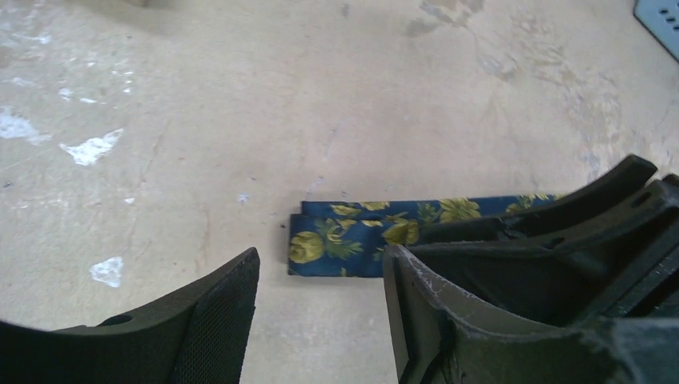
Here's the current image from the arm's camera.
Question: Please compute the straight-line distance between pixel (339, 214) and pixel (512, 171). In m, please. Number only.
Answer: 0.184

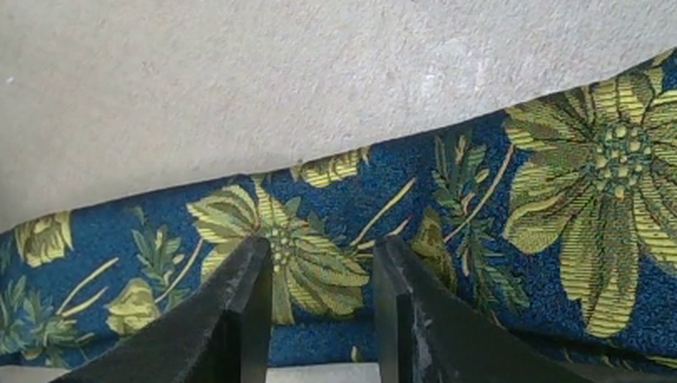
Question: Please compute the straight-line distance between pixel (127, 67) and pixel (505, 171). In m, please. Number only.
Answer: 0.119

